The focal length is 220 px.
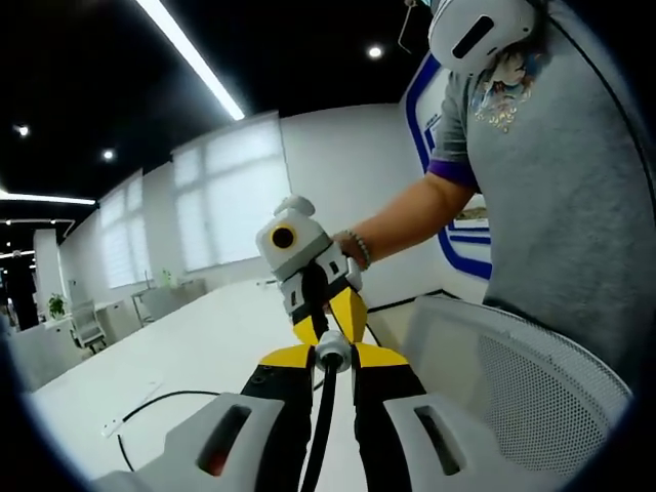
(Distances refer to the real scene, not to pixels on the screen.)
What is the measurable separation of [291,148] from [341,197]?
0.94 m

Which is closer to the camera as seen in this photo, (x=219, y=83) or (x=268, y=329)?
(x=268, y=329)

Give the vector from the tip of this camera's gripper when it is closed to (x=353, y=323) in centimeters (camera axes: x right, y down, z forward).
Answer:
(1.3, -0.3, 3.6)

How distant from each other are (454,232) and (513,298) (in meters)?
2.08

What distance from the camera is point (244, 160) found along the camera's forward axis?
259.8 cm

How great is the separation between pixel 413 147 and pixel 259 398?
9.931ft

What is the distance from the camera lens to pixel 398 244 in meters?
0.35

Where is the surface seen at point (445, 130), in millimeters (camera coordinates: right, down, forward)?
(200, -205, 301)

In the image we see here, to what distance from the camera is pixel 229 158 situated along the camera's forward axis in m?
2.60

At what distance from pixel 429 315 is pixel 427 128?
2.47 m

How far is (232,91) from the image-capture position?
2.03m

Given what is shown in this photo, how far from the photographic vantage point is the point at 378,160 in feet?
8.32

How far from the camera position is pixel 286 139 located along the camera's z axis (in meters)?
2.57

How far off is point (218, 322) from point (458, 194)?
3.305ft

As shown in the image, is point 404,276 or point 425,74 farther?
point 404,276

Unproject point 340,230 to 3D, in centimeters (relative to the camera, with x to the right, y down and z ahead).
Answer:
(11.8, -21.4, 259.0)

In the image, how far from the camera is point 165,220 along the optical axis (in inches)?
104.05

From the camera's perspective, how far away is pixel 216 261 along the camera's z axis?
2636 mm

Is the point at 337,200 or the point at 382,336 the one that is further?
the point at 337,200

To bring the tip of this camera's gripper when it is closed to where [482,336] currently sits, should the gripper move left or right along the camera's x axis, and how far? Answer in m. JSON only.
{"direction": "right", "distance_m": 0.185}

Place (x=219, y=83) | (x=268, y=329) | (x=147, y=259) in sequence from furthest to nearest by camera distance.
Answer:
(x=147, y=259)
(x=219, y=83)
(x=268, y=329)

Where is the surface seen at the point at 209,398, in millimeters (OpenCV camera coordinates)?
(-263, 326, 330)

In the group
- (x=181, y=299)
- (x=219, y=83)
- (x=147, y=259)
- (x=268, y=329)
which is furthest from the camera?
(x=147, y=259)

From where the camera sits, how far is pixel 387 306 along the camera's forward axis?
102.38 inches

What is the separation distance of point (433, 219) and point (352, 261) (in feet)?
0.67

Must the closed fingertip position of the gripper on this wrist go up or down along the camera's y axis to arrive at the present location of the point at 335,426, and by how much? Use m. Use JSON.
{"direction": "down", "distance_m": 0.215}

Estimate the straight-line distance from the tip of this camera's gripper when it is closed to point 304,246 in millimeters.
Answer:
142
